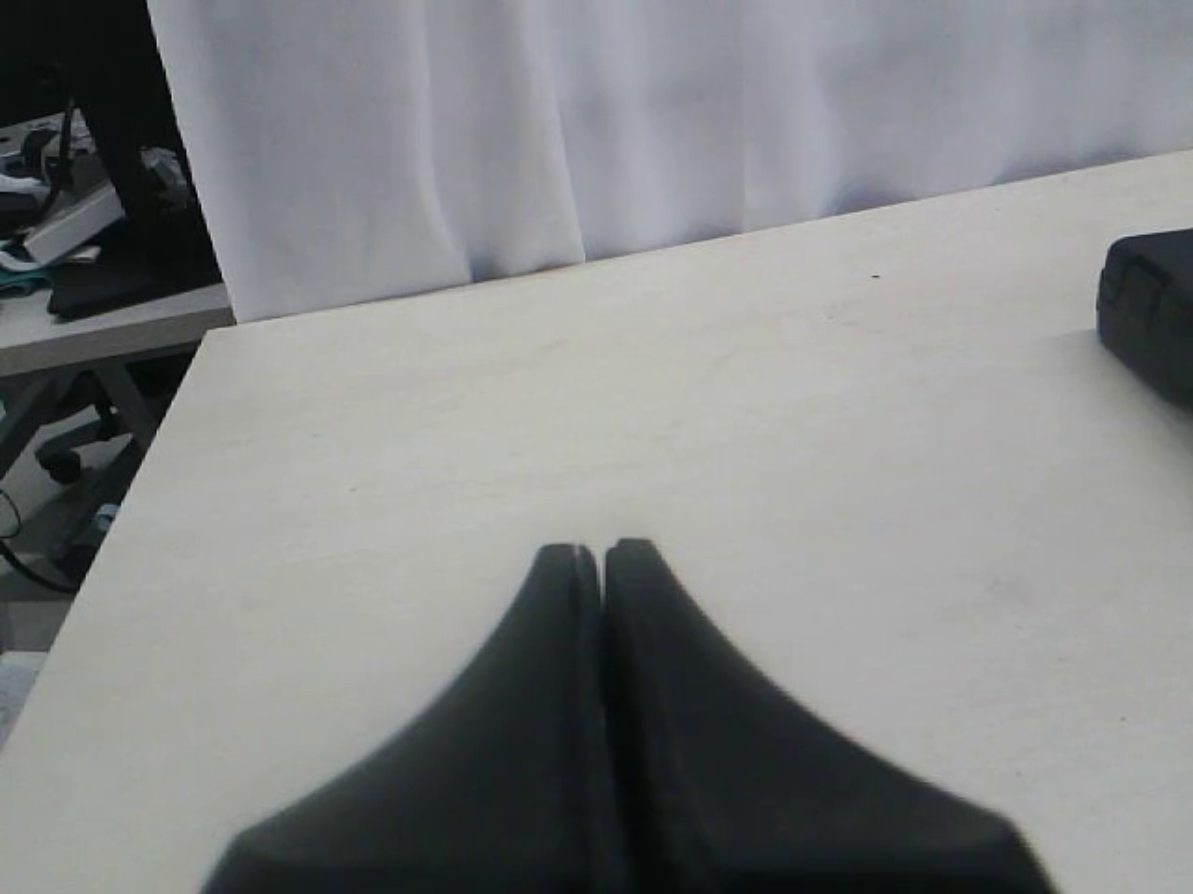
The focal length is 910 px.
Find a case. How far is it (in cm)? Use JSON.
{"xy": [1152, 310], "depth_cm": 44.1}
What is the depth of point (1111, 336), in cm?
48.3
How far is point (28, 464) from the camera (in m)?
1.723
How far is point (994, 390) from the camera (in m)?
0.478
